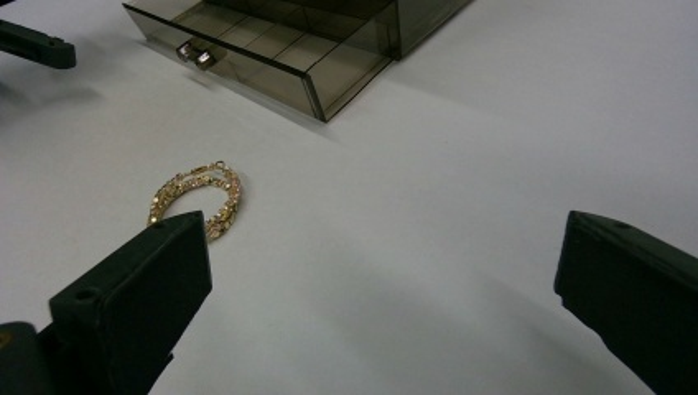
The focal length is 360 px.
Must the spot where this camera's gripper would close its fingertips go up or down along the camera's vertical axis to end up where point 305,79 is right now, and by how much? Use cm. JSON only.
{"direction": "up", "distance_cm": 6.2}

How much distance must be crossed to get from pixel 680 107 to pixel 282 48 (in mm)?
222

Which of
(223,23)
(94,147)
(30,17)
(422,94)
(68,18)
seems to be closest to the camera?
(422,94)

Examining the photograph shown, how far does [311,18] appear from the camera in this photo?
0.802ft

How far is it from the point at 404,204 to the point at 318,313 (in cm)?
5.5

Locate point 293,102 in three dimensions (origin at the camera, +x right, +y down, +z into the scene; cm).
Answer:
(-3.0, -5.2, 19.9)

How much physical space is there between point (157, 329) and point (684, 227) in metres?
0.16

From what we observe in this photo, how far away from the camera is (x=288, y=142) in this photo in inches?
7.40

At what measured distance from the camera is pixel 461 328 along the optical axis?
0.375 feet

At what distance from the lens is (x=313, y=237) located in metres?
0.15

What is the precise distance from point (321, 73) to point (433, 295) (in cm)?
11.8

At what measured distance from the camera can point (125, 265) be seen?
0.06 m

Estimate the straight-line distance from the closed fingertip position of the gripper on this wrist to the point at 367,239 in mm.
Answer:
31

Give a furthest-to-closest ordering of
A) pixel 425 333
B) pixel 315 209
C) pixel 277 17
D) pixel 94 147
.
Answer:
pixel 277 17, pixel 94 147, pixel 315 209, pixel 425 333

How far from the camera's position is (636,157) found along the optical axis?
0.464ft

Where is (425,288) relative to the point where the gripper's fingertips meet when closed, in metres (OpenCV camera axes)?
(0.018, 0.025, 0.013)

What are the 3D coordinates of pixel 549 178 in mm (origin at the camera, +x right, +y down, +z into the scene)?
(81, -7, 143)

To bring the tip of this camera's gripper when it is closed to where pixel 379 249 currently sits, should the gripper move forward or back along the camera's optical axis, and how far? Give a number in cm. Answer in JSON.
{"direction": "forward", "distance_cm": 2.6}

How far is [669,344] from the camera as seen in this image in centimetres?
6.2

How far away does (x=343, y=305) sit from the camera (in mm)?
127

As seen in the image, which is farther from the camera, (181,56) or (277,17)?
(277,17)

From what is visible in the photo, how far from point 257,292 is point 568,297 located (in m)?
0.10

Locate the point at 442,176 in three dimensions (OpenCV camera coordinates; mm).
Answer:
(40, -9, 155)

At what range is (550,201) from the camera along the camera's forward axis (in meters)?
0.14

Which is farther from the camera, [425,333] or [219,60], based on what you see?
[219,60]

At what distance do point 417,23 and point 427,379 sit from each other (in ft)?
0.61

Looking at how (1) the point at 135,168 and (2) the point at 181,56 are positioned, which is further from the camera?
(2) the point at 181,56
